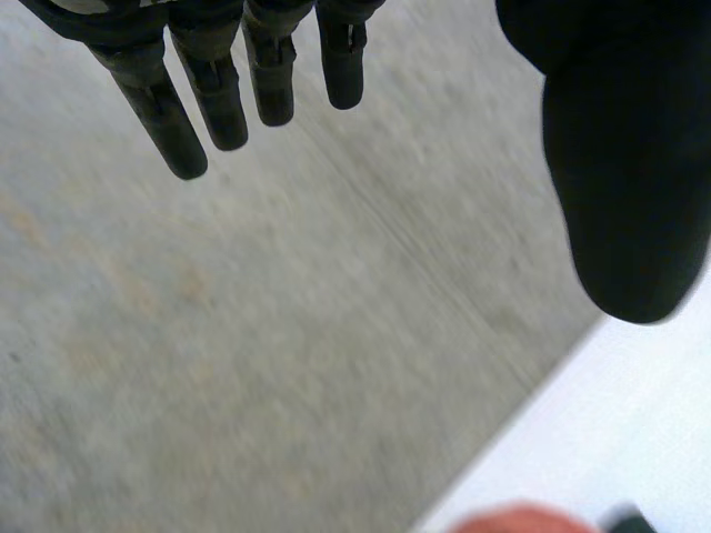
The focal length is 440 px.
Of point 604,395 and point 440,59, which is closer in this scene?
point 604,395

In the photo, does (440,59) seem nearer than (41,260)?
No

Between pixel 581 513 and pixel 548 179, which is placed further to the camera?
pixel 548 179

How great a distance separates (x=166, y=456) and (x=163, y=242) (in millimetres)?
251

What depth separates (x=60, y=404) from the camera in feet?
1.592

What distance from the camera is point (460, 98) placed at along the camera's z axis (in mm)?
640

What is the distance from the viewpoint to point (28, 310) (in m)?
0.492

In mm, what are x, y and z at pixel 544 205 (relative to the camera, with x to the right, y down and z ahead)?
(278, -95, 642)

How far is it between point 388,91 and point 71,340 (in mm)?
515

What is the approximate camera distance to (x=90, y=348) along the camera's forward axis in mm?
498

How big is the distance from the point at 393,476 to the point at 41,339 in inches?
17.56

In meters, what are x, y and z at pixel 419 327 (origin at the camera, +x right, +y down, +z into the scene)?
(0.083, 0.075, 0.578)

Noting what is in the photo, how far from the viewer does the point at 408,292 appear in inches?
22.91

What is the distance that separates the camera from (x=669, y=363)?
0.452 m

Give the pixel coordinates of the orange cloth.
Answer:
[522,520]

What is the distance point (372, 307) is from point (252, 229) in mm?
183

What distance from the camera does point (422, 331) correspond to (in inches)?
22.76

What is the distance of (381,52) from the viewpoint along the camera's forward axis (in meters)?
0.625
